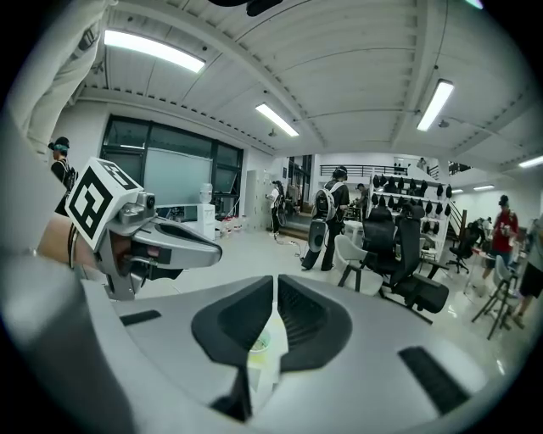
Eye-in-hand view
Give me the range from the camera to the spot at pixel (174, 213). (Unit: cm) Approx. 258.1 centimeters.
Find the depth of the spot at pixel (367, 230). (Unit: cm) Approx. 162.2 centimeters.
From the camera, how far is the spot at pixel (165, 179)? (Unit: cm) Approx. 219.9 centimeters.
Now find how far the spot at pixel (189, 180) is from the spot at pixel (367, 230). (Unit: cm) Approx. 373.0 centimeters.
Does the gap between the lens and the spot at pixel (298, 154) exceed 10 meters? No.
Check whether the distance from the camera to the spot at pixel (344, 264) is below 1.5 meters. Yes.
